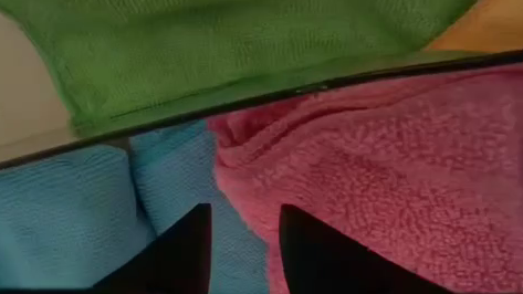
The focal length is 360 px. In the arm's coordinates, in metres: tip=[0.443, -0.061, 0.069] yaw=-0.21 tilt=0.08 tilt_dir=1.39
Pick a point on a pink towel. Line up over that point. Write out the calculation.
Pink towel: at (407, 157)
Spot straight below the gripper: (246, 193)
Error right in the image ≈ 0.060 m
Error up in the image ≈ 0.014 m
Image right, in the arm's axes = (cos(yaw), sin(yaw)) = (cos(-0.21), sin(-0.21)) = (0.978, -0.208)
Image up, in the arm's axes = (-sin(yaw), cos(yaw)) = (0.208, 0.978)
Move = error right × image right + error up × image up = 0.060 × (0.978, -0.208) + 0.014 × (0.208, 0.978) = (0.062, 0.001) m
Goal = tip + move = (0.443, -0.061) + (0.062, 0.001) = (0.505, -0.060) m
Length of the move = √(0.062² + 0.001²) = 0.062 m
Lined up to begin with (within 0.02 m)? 0.062 ≥ 0.02, so no
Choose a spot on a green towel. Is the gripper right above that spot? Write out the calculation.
Green towel: at (168, 38)
Spot straight below the gripper: (246, 193)
Error right in the image ≈ -0.031 m
Error up in the image ≈ 0.058 m
Image right, in the arm's axes = (cos(yaw), sin(yaw)) = (cos(-0.21), sin(-0.21)) = (0.978, -0.208)
Image up, in the arm's axes = (-sin(yaw), cos(yaw)) = (0.208, 0.978)
Move = error right × image right + error up × image up = -0.031 × (0.978, -0.208) + 0.058 × (0.208, 0.978) = (-0.018, 0.063) m
Goal = tip + move = (0.443, -0.061) + (-0.018, 0.063) = (0.425, 0.002) m
Length of the move = √((-0.018)² + 0.063²) = 0.066 m
Lined up (within 0.02 m)? 0.066 ≥ 0.02, so no
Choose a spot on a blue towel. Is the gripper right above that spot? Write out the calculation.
Blue towel: at (35, 226)
Spot straight below the gripper: (246, 193)
Error right in the image ≈ -0.089 m
Error up in the image ≈ -0.019 m
Image right, in the arm's axes = (cos(yaw), sin(yaw)) = (cos(-0.21), sin(-0.21)) = (0.978, -0.208)
Image up, in the arm's axes = (-sin(yaw), cos(yaw)) = (0.208, 0.978)
Move = error right × image right + error up × image up = -0.089 × (0.978, -0.208) + (-0.019) × (0.208, 0.978) = (-0.091, 0.000) m
Goal = tip + move = (0.443, -0.061) + (-0.091, 0.000) = (0.352, -0.061) m
Length of the move = √((-0.091)² + 0.000²) = 0.091 m
Lined up (within 0.02 m)? 0.091 ≥ 0.02, so no
